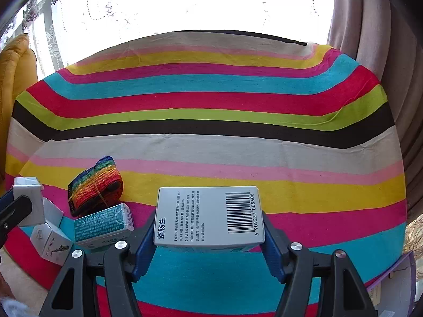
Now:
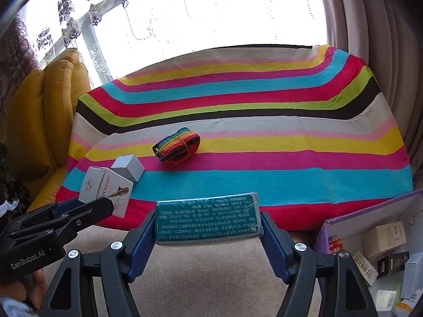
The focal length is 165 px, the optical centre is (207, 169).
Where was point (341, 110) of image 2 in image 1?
[337, 133]
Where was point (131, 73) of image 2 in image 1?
[82, 60]
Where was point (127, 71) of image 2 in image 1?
[79, 57]
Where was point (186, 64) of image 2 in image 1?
[143, 49]
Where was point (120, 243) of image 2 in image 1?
on the gripper
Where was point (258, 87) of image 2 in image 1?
[229, 86]
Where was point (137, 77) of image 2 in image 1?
[87, 64]
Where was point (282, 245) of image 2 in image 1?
on the gripper
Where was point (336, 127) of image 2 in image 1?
[330, 162]
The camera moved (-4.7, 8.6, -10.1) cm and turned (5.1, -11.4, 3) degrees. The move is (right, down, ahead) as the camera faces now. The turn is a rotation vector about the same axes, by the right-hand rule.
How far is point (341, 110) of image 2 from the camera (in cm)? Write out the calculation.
In image 1: (337, 133)
Lens distortion: too large to triangulate
Depth ≈ 29.6 cm
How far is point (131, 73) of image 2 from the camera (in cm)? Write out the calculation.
In image 1: (82, 60)
Lens distortion: too large to triangulate
Depth ≈ 56.1 cm
